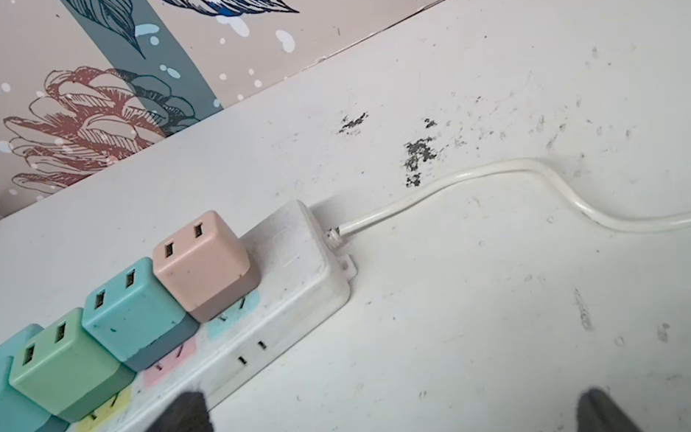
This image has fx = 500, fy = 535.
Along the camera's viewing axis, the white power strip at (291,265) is 30.5 cm out.
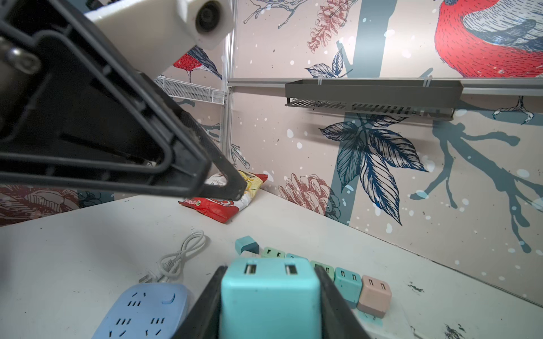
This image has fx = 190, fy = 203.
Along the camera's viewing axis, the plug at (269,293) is 7.3 cm out.
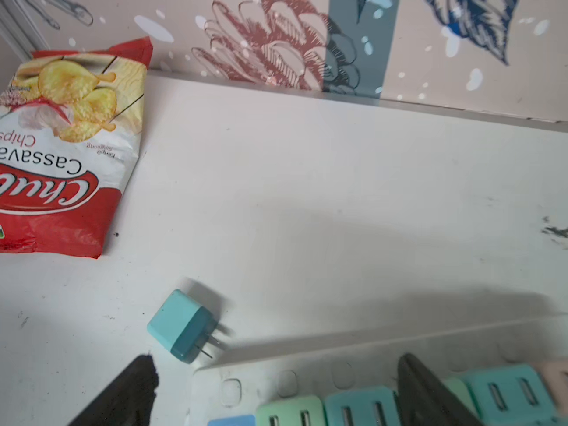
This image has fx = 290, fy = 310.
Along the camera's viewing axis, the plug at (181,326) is 24.9 cm out.
